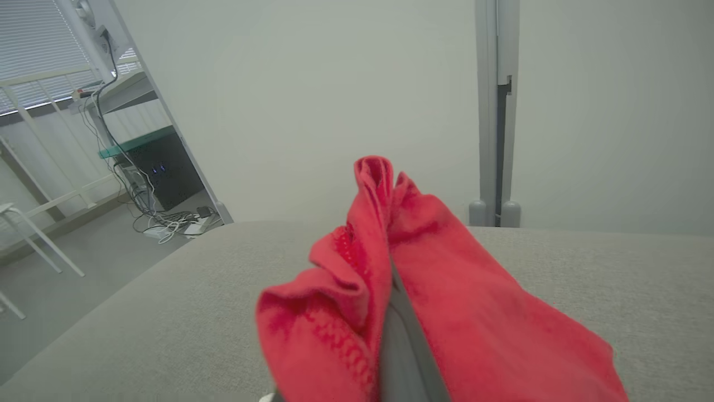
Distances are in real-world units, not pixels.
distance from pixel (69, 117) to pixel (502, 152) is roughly 9.4 feet
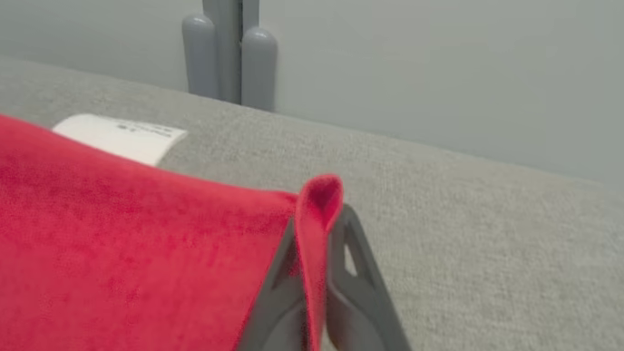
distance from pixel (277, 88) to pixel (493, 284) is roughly 1.4 feet
